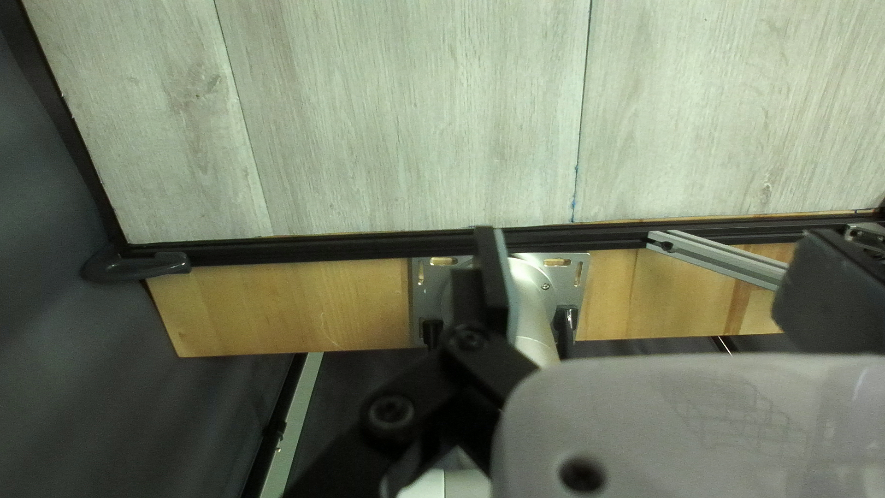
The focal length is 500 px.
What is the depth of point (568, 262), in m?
0.528
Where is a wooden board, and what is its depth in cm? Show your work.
Pixel: (410, 96)
Endpoints: (245, 117), (579, 117)
Size in the image = 579 − 245 = 334 px
Physical size ≈ 30.4 cm
Depth = focal length × physical size / size in the image = 500 × 30.4 / 334 = 45.5 cm
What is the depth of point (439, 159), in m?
0.474
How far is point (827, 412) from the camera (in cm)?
7.2
